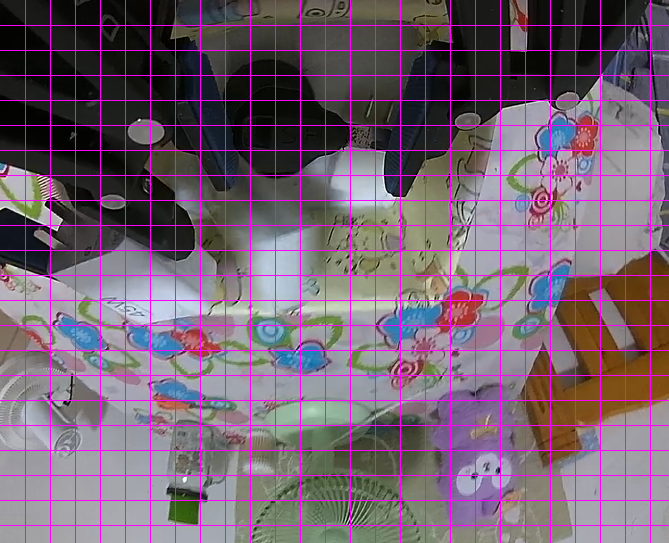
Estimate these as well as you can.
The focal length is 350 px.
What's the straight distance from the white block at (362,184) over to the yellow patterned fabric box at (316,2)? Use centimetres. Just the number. 14.8
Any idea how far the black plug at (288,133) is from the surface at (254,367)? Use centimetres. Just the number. 35.2
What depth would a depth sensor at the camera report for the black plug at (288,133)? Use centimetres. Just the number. 10.8
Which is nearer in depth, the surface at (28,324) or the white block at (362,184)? white block at (362,184)
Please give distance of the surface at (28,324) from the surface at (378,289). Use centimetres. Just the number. 47.2
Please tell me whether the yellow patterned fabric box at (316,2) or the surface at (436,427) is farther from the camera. surface at (436,427)
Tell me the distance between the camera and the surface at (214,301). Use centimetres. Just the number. 18.8
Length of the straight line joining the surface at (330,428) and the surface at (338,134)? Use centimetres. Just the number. 48.6
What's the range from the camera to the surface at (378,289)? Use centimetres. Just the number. 19.2
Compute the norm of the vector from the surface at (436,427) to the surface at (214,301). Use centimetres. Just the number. 43.7
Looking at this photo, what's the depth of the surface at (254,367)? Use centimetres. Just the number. 41.0
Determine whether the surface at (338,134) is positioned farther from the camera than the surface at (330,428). No
